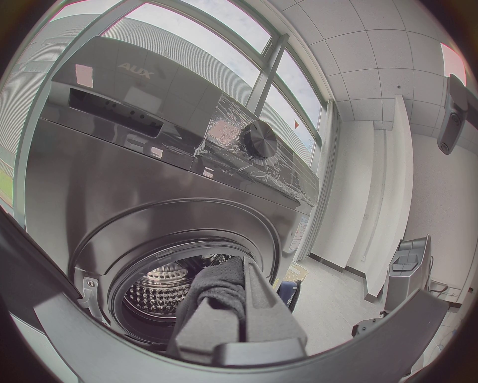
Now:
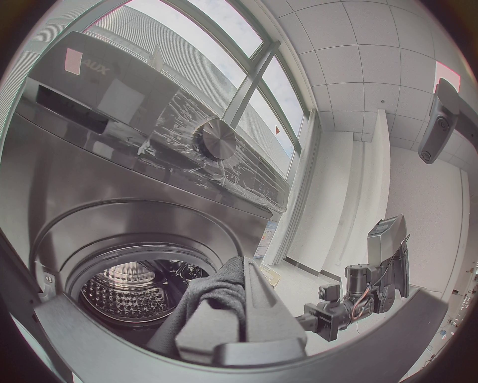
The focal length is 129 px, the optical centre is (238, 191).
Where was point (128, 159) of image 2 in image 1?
[184, 160]
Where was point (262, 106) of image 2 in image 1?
[278, 100]
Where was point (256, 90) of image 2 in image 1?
[272, 85]
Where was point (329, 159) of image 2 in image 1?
[351, 151]
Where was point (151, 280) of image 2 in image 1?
[183, 276]
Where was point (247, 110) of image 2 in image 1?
[265, 106]
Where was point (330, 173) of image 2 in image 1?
[353, 164]
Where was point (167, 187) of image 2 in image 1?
[219, 185]
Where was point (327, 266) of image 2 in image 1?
[352, 262]
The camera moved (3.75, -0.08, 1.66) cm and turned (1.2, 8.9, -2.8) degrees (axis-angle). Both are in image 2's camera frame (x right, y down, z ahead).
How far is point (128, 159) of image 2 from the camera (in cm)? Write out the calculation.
Same point in image 1: (184, 160)
Lens distortion: too large to triangulate
Estimated depth ≈ 10.8 cm
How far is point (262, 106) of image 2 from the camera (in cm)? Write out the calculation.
Same point in image 1: (278, 100)
Lens distortion: too large to triangulate
Estimated depth ≈ 125.7 cm
